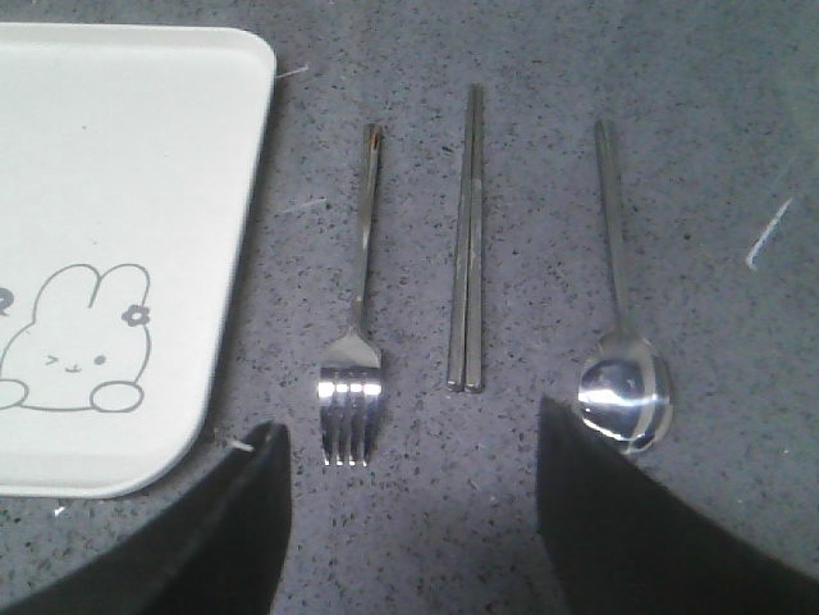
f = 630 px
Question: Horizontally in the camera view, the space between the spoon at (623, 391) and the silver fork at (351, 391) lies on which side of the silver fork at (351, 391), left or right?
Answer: right

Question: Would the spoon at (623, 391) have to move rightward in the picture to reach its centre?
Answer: no

